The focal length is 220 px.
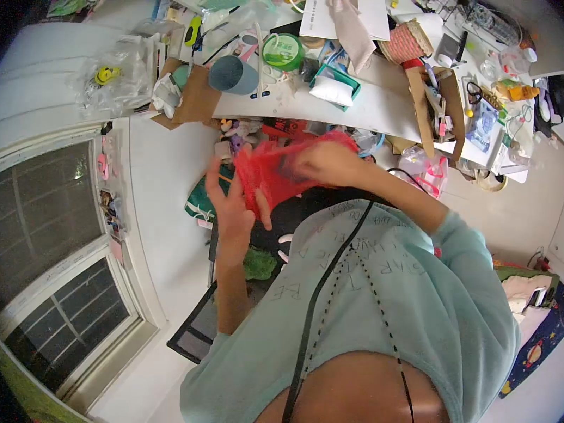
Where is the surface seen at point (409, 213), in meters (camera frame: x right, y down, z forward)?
(0.198, 0.002, 0.295)

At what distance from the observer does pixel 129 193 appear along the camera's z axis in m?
0.700

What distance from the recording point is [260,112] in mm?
539

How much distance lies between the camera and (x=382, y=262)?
22.8cm

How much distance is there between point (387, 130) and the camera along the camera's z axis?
0.462 m

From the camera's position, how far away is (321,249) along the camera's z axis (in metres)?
0.317

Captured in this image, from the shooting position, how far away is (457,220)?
25.0 centimetres

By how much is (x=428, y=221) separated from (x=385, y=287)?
16.4cm

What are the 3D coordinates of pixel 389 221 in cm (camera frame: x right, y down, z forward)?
(20.6, 1.8, 38.1)

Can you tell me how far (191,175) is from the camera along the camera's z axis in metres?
0.969

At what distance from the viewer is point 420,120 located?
328 millimetres

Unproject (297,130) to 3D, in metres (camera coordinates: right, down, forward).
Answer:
(0.071, -0.396, 1.003)

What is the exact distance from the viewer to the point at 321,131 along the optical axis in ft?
3.060
